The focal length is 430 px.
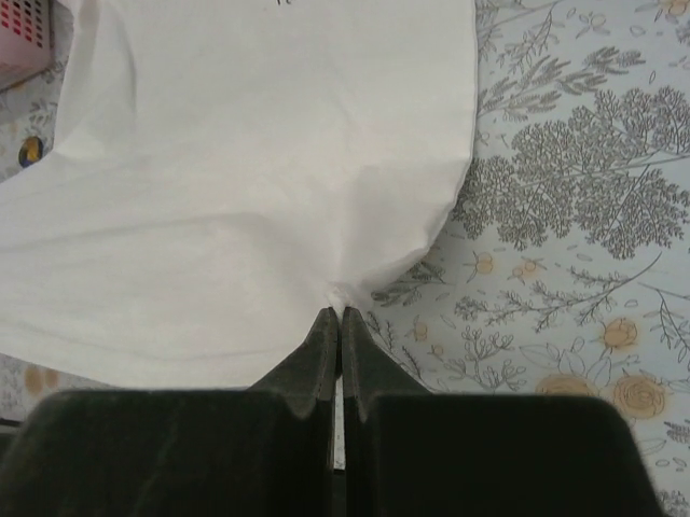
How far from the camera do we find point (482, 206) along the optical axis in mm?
300

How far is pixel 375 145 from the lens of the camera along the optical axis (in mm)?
331

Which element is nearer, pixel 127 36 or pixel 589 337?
pixel 589 337

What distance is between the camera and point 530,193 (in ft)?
0.942

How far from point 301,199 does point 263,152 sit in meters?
0.063

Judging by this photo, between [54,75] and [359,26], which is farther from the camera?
[54,75]

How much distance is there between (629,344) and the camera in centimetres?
26.2

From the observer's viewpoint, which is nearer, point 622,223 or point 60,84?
point 622,223

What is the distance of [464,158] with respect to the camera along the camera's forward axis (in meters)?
0.302

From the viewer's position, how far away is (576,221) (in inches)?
10.83

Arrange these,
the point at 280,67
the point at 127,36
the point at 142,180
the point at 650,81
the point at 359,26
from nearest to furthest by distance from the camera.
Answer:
the point at 650,81 < the point at 359,26 < the point at 280,67 < the point at 142,180 < the point at 127,36

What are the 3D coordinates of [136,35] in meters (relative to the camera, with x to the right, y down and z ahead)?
(-0.229, -0.250, 0.459)

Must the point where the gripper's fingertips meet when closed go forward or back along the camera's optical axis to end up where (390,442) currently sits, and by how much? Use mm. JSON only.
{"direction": "back", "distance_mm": 116}

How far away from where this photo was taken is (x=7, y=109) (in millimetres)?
570

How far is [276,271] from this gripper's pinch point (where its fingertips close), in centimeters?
21.3

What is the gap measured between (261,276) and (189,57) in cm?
24.4

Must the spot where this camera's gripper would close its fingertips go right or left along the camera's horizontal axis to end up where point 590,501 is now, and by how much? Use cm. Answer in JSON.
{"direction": "right", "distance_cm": 1.8}

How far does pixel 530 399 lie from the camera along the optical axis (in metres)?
0.034

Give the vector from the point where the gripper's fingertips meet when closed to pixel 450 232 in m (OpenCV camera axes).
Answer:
(0.078, -0.042, 0.161)

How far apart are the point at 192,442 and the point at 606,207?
0.300 meters

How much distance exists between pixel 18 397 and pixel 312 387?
0.654 meters

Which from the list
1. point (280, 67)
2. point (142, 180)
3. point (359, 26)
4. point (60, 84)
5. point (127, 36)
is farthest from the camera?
point (60, 84)

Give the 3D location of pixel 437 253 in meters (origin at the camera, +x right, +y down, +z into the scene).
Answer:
(0.068, -0.007, 0.314)

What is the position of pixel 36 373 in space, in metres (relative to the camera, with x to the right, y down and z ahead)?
(-0.396, 0.141, 0.536)

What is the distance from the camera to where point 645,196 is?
0.259 metres

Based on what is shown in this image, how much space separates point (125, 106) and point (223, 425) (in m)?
0.519

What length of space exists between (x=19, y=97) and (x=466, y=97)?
0.587m
